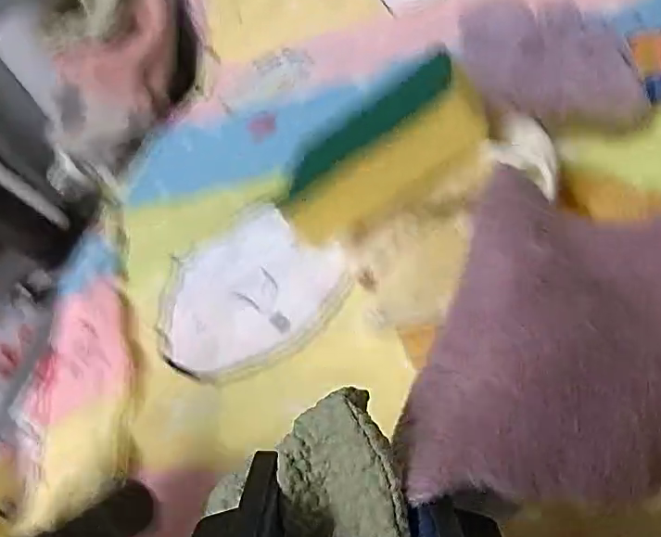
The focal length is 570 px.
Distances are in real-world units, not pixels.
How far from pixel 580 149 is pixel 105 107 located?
57.6cm

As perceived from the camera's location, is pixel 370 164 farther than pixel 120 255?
No

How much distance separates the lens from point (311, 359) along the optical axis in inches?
11.19

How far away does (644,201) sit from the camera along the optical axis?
0.699 feet

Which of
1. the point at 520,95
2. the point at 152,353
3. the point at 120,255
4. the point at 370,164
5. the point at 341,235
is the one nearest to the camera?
the point at 370,164

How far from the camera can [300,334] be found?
0.300 meters

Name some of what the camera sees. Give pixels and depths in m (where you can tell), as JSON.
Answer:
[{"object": "green cloth", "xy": [349, 521], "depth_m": 0.101}, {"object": "purple cloth", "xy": [609, 336]}]

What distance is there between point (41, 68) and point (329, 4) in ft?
2.418

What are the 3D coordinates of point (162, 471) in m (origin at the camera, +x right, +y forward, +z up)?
(-0.088, 0.274, -0.103)

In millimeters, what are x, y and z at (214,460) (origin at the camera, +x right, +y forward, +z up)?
(-57, 265, -93)

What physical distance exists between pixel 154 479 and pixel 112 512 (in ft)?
0.411

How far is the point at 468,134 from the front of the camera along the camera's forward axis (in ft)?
0.684

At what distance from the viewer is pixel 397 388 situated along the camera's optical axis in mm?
244

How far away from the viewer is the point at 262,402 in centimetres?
27.9

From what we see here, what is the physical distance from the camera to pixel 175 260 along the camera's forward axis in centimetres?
40.8

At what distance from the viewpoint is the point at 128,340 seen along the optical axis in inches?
14.30

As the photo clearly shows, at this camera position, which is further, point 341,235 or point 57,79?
point 57,79

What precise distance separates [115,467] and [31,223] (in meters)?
1.223
